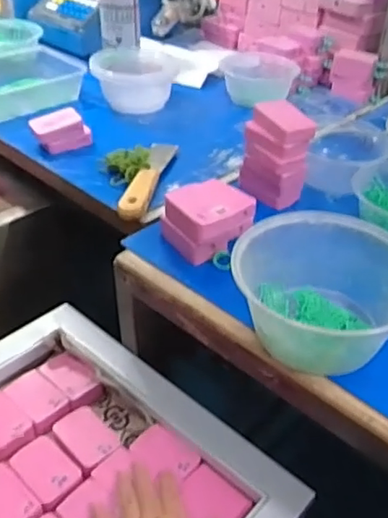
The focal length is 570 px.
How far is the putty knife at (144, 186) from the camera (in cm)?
74.2
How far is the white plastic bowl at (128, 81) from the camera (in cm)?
94.7
